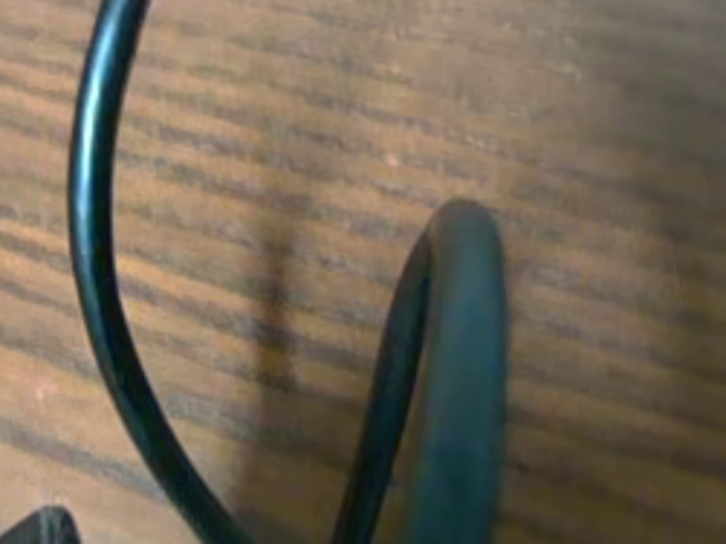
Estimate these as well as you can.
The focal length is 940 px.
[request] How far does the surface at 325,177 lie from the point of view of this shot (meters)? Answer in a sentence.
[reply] The surface at 325,177 sits 0.15 meters from the camera.
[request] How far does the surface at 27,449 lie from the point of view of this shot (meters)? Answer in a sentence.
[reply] The surface at 27,449 sits 0.14 meters from the camera.
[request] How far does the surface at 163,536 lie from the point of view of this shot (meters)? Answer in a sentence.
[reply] The surface at 163,536 sits 0.13 meters from the camera.
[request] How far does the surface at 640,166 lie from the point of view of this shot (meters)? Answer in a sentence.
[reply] The surface at 640,166 sits 0.15 meters from the camera.
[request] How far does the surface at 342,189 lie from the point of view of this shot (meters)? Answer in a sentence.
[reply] The surface at 342,189 sits 0.15 meters from the camera.
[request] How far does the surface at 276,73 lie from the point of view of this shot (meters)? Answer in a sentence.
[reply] The surface at 276,73 sits 0.16 meters from the camera.
